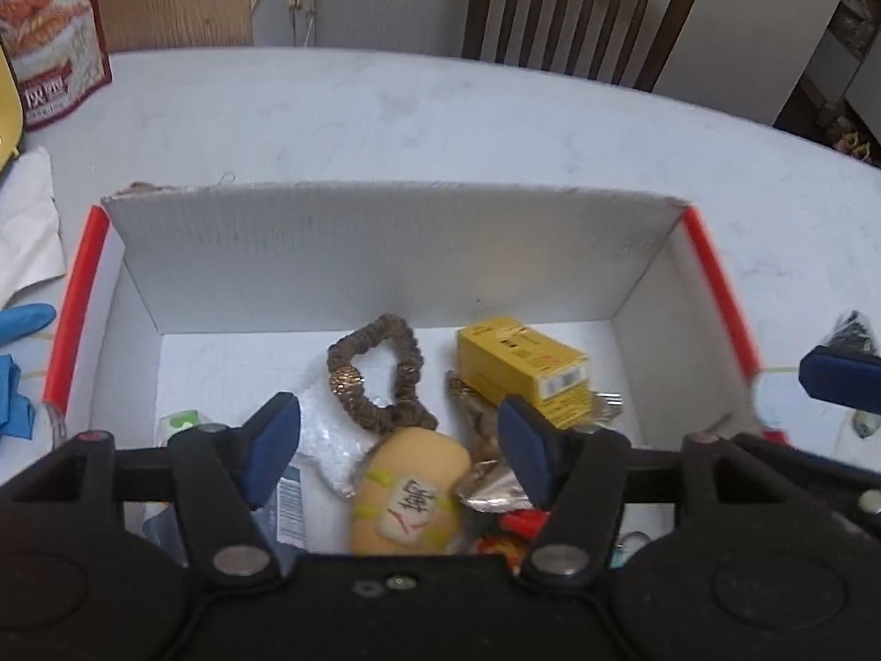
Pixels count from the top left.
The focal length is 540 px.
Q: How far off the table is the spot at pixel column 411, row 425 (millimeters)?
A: 36 millimetres
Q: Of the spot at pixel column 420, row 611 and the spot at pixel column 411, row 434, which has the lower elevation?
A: the spot at pixel column 411, row 434
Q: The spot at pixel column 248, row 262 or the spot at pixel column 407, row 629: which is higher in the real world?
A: the spot at pixel column 407, row 629
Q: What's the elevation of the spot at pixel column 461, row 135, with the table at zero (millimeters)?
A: 0 millimetres
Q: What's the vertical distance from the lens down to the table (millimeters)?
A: 264 millimetres
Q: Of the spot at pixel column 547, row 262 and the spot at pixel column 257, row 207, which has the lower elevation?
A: the spot at pixel column 547, row 262
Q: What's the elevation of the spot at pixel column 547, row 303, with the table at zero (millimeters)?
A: 25 millimetres
